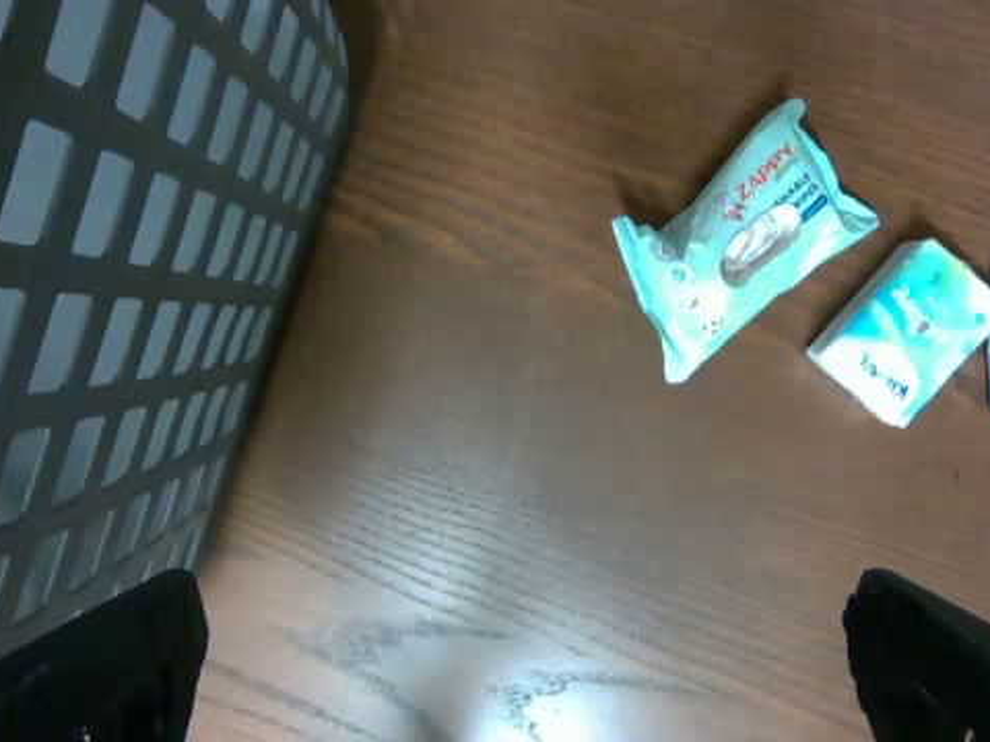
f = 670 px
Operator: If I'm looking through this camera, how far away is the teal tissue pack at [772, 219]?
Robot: 29.6 cm
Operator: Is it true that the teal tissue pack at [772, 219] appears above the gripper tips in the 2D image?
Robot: Yes
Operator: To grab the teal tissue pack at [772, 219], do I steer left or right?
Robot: Right
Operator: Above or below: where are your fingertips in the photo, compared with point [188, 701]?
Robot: Above
